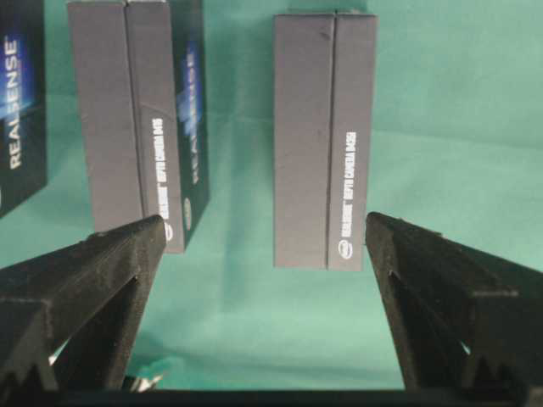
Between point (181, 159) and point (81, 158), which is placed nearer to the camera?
point (181, 159)

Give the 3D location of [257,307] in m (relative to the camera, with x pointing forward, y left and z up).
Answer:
(0.443, 0.009, -0.078)

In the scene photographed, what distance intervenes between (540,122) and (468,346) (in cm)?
32.1

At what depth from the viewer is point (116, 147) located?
1.016ft

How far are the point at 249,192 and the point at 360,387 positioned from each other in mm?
192

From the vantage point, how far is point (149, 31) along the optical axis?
285mm

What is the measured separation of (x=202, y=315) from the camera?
1.482 feet

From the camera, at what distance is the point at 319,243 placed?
31.9cm

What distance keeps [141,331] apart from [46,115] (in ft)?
0.623

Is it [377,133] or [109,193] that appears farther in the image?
[377,133]

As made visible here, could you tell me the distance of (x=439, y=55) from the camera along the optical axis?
14.16 inches

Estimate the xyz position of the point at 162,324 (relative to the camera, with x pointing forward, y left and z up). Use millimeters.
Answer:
(459, 88, -95)

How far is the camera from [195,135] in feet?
1.159

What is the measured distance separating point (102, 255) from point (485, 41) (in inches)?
12.53

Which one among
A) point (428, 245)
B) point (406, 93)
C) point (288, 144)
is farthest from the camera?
point (406, 93)

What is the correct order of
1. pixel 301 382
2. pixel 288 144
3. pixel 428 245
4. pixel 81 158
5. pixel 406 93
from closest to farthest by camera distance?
pixel 428 245
pixel 288 144
pixel 406 93
pixel 81 158
pixel 301 382

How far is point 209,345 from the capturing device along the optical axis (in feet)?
1.516

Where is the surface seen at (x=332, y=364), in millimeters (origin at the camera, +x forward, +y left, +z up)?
(456, -53, -127)

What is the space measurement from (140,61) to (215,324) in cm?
23.8

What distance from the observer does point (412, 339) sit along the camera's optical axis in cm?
12.4

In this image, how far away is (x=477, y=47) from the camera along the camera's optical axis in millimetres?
355

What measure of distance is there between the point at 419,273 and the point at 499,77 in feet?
0.949

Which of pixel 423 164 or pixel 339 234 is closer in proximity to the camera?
pixel 339 234
